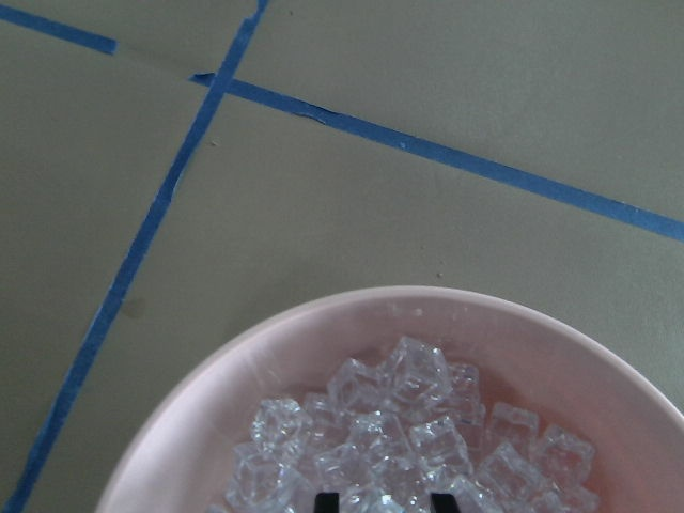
[request] Going by depth from the camera, is point [472, 418] the nearer one relative to point [158, 404]?
Options: No | Yes
[reply] Yes
[request] Which of point [186, 473] and point [60, 295] is at the front, depth-wise?
Options: point [186, 473] | point [60, 295]
[reply] point [186, 473]
[request] Distance of point [437, 97] relative to point [186, 473]?
Options: 228 millimetres | 373 millimetres | 139 millimetres
[reply] 228 millimetres
[request] Depth of point [176, 261] from the viewer?
Options: 183 millimetres | 268 millimetres | 125 millimetres
[reply] 268 millimetres
[request] Tell me the distance from the viewpoint to point [437, 97].
Options: 106 millimetres | 462 millimetres | 173 millimetres | 283 millimetres
[reply] 283 millimetres
[request] What distance separates point [628, 211] from point [60, 295]?
Options: 180 millimetres | 529 millimetres | 308 millimetres | 909 millimetres
[reply] 308 millimetres
[request] What's the distance from my viewpoint to point [628, 211]?
Options: 262 millimetres | 160 millimetres
[reply] 262 millimetres
[request] Between point [472, 418] and point [176, 261], how far is it?
Options: 659 millimetres | 170 millimetres | 267 millimetres | 420 millimetres
[reply] 170 millimetres
